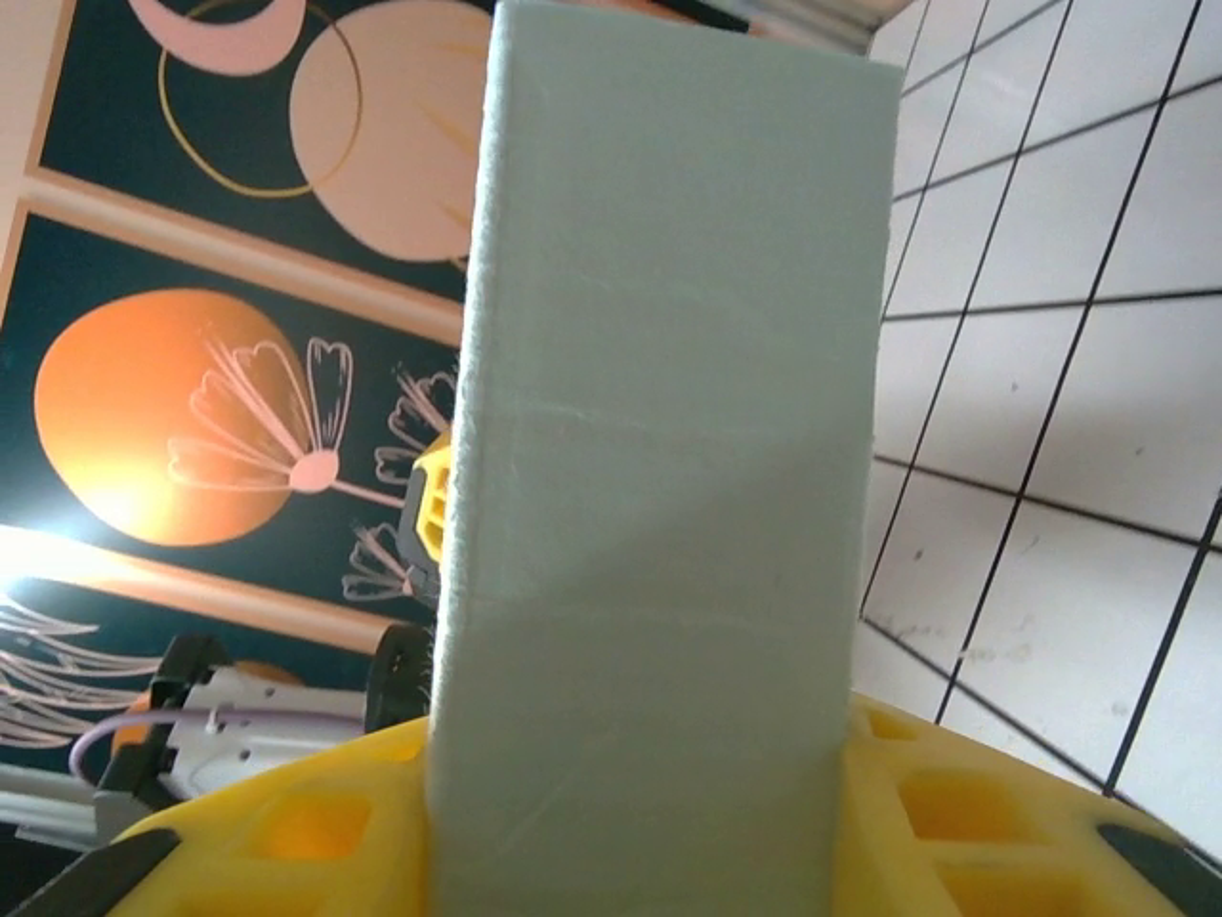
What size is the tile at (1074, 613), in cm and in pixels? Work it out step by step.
Real size ≈ 9.4 cm
Endpoints: (1031, 727), (1109, 526)
Size in pixels = √((1109 - 1031)² + (727 - 526)²) = 216 px
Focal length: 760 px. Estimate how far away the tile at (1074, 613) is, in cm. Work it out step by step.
Distance = focal length × real size / size in pixels = 760 × 9.4 / 216 = 33.1 cm
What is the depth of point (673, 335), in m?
0.070
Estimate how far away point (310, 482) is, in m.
0.783
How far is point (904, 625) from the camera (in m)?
0.437
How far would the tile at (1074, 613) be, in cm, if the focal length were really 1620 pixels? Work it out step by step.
Distance = focal length × real size / size in pixels = 1620 × 9.4 / 216 = 70.5 cm
